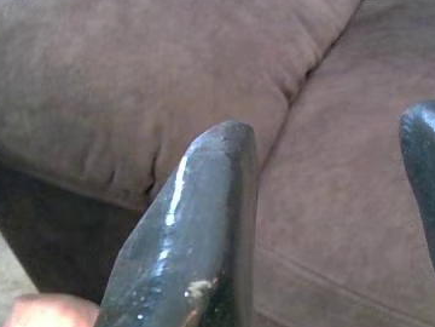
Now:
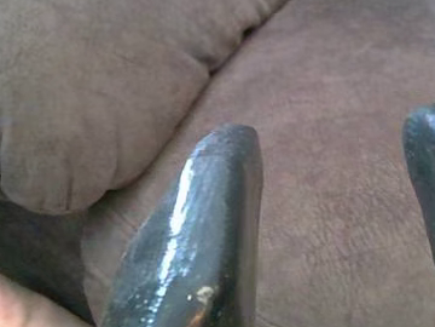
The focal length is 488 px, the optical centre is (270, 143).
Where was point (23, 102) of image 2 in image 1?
[176, 121]
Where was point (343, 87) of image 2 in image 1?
[406, 109]
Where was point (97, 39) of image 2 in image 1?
[220, 73]
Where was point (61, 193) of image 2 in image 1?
hidden
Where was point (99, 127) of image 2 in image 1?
hidden
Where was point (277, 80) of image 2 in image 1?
[347, 108]
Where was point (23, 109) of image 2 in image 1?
[176, 127]
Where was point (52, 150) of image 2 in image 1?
hidden
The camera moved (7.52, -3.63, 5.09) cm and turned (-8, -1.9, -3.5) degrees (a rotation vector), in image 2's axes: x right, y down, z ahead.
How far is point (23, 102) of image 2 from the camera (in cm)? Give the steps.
Same point in image 1: (176, 121)
Lens distortion: small
Corrected for the turn = (176, 121) rotated by (8, 1.9, 3.5) degrees = (195, 47)
Disparity in x = 195 − 23 = 172 px
Pixels from centre = 195 − 270 = -75 px
Depth = (focal length × move right − pixels from centre × move ahead) ÷ disparity = (488 × 7.52 − (-75) × 5.09) ÷ 172 = (3669.76 − (-381.75)) ÷ 172 = 4051.51 ÷ 172 = 23.6 cm
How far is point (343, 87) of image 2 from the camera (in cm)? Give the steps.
Same point in image 1: (406, 109)
Lens distortion: small
Corrected for the turn = (406, 109) rotated by (8, 1.9, 3.5) degrees = (430, 48)
Disparity in x = 430 − 343 = 87 px
Pixels from centre = 430 − 270 = 160 px
Depth = (focal length × move right − pixels from centre × move ahead) ÷ disparity = (488 × 7.52 − 160 × 5.09) ÷ 87 = (3669.76 − 814.4) ÷ 87 = 2855.36 ÷ 87 = 32.8 cm
